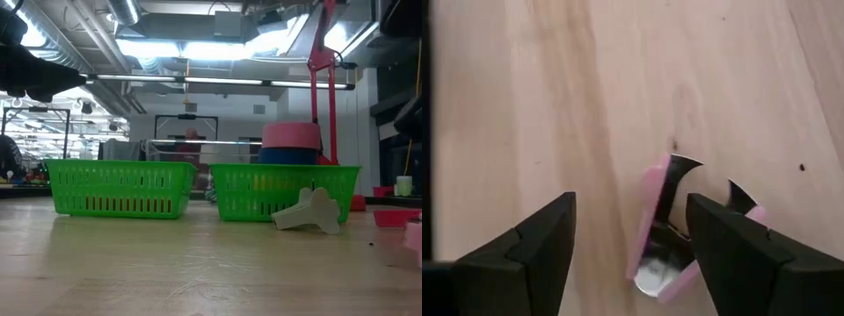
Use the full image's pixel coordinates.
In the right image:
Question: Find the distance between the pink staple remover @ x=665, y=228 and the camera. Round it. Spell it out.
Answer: twelve centimetres

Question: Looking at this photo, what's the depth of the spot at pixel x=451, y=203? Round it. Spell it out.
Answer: fourteen centimetres

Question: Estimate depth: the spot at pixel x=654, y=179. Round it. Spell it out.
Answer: thirteen centimetres

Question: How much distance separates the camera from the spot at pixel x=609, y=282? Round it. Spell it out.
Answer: twelve centimetres

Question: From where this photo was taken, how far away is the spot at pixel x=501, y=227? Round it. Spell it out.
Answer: thirteen centimetres

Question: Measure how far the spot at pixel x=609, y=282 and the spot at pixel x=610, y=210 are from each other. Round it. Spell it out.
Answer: three centimetres

